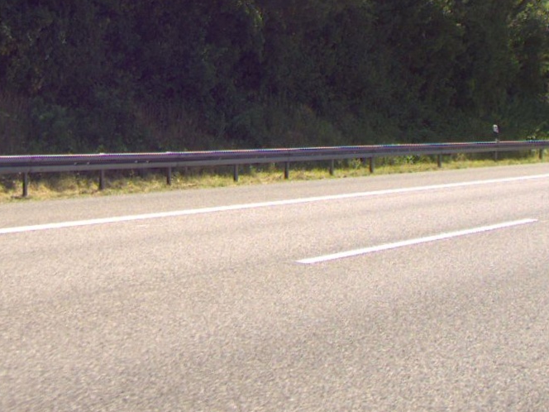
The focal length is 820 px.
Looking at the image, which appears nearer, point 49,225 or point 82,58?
point 49,225

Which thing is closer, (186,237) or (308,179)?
(186,237)

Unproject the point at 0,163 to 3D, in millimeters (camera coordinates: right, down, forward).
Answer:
(-4936, -697, 14322)

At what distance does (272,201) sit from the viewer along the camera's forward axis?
14.5 meters

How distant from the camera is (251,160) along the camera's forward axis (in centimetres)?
2330

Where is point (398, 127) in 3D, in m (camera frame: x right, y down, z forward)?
(4.58, -2.90, 32.94)

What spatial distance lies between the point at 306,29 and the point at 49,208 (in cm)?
1894

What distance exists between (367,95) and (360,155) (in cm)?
548

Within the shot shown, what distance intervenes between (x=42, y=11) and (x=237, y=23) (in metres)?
9.45

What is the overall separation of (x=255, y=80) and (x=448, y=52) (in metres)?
11.3

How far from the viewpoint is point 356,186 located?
59.4 feet

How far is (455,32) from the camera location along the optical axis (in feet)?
117

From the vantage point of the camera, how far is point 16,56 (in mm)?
18857

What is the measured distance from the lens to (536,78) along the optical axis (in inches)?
1822

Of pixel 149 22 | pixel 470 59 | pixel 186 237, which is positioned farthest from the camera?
pixel 470 59

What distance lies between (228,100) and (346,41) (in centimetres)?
731

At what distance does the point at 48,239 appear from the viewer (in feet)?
31.3

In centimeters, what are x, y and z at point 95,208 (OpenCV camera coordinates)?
(-279, 6, 1275)

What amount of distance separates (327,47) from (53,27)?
12.5 meters

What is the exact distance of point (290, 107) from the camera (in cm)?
2898

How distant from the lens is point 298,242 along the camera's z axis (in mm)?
9850

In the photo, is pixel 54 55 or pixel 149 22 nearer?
pixel 54 55

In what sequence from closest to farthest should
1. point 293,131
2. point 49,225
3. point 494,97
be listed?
point 49,225
point 293,131
point 494,97
